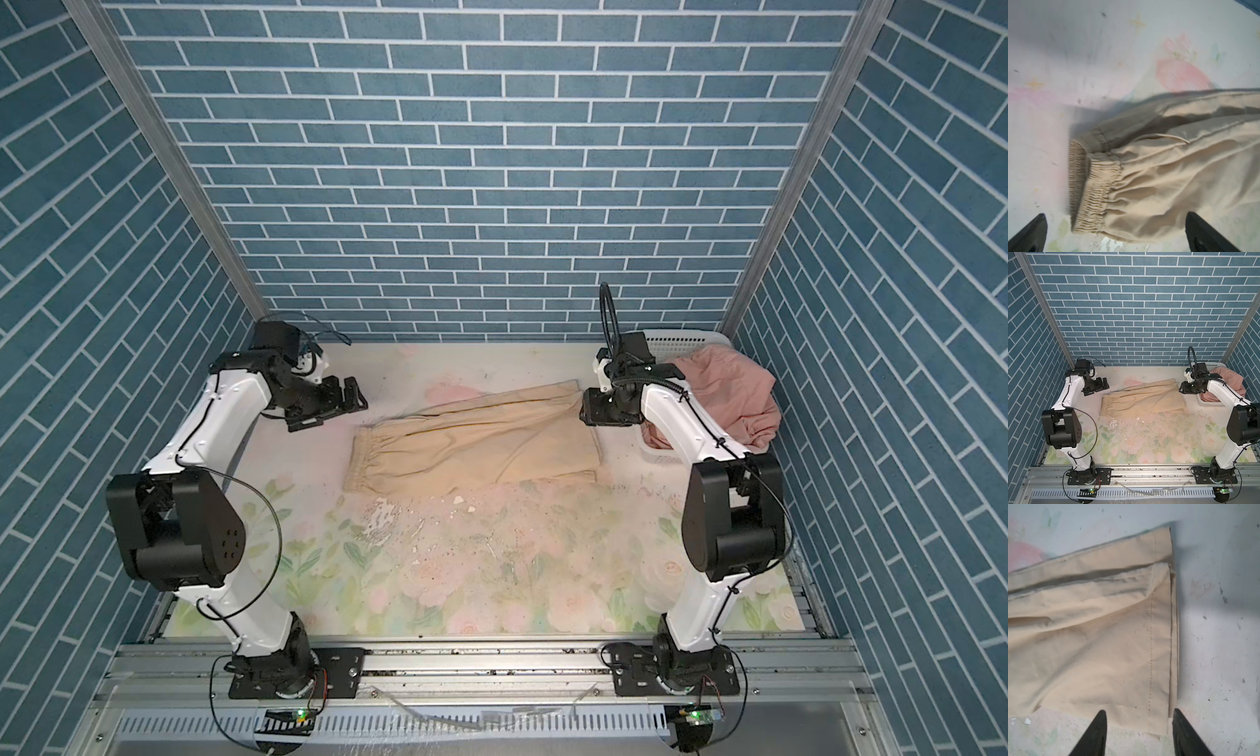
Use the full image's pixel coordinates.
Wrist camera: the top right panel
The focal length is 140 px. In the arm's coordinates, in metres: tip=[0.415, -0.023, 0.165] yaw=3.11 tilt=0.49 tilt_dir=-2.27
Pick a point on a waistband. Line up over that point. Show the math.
Waistband: at (1091, 187)
Where the gripper would land: (1091, 173)
Error right in the picture ~ 0.002 m
Error up in the picture ~ -0.021 m
Picture right, in the arm's axes = (cos(yaw), sin(yaw)) = (cos(3.11), sin(3.11)) = (-1.000, 0.032)
Picture up, in the arm's axes = (-sin(yaw), cos(yaw)) = (-0.032, -1.000)
Move = error right * picture right + error up * picture up = 0.002 * (-1.000, 0.032) + (-0.021) * (-0.032, -1.000) = (-0.001, 0.021) m
Goal = tip + move = (0.415, -0.023) + (-0.001, 0.021) = (0.414, -0.002) m
Distance to move = sqrt((-0.001)**2 + 0.021**2) = 0.021 m
Lined up before the move (within 0.02 m)? 0.021 >= 0.02, so no
